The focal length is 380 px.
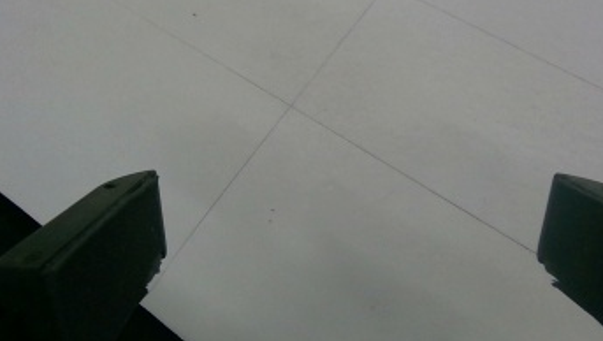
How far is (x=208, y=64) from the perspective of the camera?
195 mm

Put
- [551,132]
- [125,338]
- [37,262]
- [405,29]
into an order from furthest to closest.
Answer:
1. [405,29]
2. [551,132]
3. [125,338]
4. [37,262]

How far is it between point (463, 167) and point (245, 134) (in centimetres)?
10.2

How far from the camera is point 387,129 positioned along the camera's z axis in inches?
7.05

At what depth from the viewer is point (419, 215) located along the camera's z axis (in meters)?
0.165

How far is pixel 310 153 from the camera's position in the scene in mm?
177

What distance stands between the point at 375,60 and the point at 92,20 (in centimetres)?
15.4

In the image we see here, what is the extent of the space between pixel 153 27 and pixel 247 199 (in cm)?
11.0

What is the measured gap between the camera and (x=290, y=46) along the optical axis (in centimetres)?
19.7

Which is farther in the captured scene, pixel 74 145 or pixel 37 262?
pixel 74 145

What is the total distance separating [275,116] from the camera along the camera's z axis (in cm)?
18.4

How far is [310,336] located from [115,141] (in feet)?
0.412

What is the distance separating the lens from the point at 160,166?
178 mm

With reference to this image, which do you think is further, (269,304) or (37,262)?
(269,304)

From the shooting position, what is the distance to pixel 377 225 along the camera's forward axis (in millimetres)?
164

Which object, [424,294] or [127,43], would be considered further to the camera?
[127,43]

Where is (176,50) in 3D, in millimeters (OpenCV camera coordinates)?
(-65, -63, 199)

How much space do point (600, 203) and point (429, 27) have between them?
0.481ft

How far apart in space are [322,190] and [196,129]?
0.067m

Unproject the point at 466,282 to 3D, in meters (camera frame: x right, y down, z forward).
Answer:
(0.068, 0.046, 0.155)

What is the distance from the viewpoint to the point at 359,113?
0.182m

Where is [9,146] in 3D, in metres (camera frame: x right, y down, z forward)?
(-0.138, -0.011, 0.184)

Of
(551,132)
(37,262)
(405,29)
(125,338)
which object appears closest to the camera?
(37,262)
